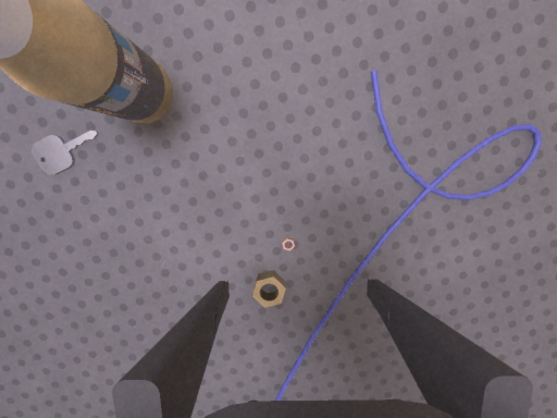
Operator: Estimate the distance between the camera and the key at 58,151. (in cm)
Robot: approximately 20.0 centimeters
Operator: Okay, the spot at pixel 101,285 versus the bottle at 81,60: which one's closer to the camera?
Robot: the bottle at 81,60
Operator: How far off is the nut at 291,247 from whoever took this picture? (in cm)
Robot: approximately 21.7 centimeters
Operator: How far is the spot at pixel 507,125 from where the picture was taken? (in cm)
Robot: approximately 20.5 centimeters
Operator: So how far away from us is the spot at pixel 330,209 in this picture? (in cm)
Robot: approximately 21.6 centimeters
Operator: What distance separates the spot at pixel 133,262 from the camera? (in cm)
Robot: approximately 22.3 centimeters
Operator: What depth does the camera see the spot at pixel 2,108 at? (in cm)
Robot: approximately 19.6 centimeters
